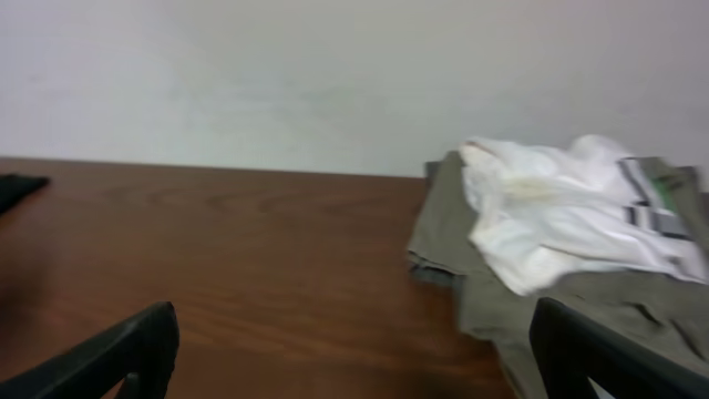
How far forward, along the gripper's axis, is the garment at <577, 216> from the tips of the jaws?
(A) 85.7 cm
(B) 23.5 cm
(C) 55.7 cm
(D) 36.2 cm
-> B
What's the horizontal offset of the garment at <577, 216> from the tool tip in this view?
(A) left 21.7 cm
(B) right 21.7 cm
-> B
